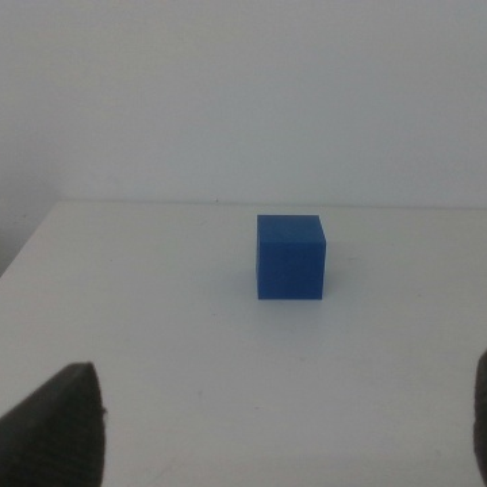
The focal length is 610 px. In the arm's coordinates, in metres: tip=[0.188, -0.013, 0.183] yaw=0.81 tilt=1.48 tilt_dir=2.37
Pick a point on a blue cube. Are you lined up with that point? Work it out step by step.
Blue cube: pixel (291, 254)
Spot straight below the gripper: below the image
Error right in the image ≈ 0.018 m
Error up in the image ≈ 0.325 m
Image right, in the arm's axes = (cos(yaw), sin(yaw)) = (cos(0.81), sin(0.81)) = (0.689, 0.724)
Image up, in the arm's axes = (-sin(yaw), cos(yaw)) = (-0.724, 0.689)
Move = error right * image right + error up * image up = 0.018 * (0.689, 0.724) + 0.325 * (-0.724, 0.689) = (-0.223, 0.237) m
New position = tip + move = (0.188, -0.013) + (-0.223, 0.237) = (-0.035, 0.224) m
Length of the move = sqrt((-0.223)^2 + 0.237^2) = 0.325 m
Lined up (within 0.02 m)? 0.325 >= 0.02, so no
